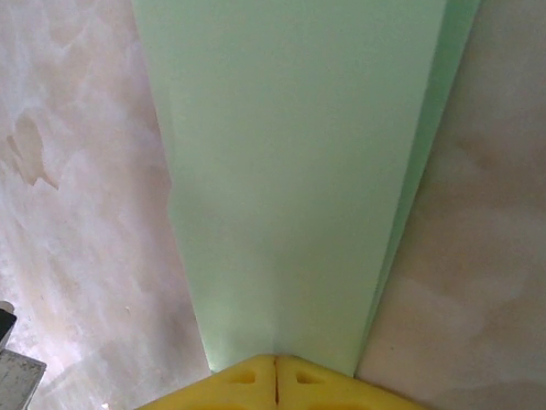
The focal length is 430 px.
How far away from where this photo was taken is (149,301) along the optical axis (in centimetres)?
12.8

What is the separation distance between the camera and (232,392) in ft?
0.239

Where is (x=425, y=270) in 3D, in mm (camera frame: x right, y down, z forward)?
(22, 9, 62)

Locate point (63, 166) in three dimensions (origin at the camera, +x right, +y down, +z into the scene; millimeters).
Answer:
(-70, -13, 145)

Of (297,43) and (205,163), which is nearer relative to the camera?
(297,43)

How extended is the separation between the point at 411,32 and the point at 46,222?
0.164 m

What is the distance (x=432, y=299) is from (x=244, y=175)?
4.0 centimetres

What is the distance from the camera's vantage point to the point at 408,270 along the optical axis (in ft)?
0.209

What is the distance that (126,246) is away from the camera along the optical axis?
12.8 cm

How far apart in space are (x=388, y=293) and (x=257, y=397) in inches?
1.09

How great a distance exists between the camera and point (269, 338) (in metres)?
0.092

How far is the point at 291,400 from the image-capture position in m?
0.070

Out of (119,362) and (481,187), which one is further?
(119,362)

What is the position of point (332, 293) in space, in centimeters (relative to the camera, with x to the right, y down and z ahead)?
(1.1, 1.6, 7.6)

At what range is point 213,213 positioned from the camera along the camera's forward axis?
93 mm

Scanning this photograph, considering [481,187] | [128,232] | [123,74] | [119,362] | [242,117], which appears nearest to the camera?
[481,187]

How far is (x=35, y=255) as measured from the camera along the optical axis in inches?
7.85

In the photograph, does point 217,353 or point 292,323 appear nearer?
point 292,323

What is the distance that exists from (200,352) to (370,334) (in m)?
0.058

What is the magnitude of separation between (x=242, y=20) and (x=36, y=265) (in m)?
0.179

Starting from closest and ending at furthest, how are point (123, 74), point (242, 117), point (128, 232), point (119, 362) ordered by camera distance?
point (242, 117) → point (123, 74) → point (128, 232) → point (119, 362)

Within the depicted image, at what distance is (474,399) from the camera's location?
0.203 ft
